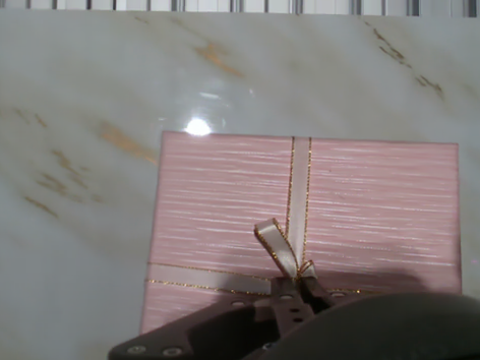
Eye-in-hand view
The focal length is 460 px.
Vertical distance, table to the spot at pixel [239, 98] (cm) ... 0.0
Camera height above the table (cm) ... 34.5
